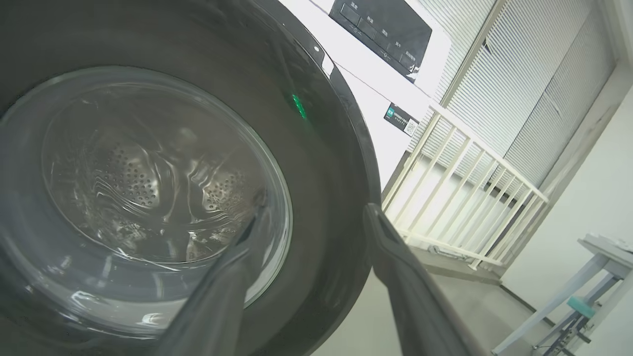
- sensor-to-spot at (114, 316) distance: 0.27 m
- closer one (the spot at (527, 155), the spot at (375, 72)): The spot at (375, 72)
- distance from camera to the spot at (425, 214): 1.78 m
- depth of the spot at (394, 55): 0.32 m
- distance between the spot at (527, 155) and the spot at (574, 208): 0.61 m
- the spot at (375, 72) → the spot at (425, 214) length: 1.69 m
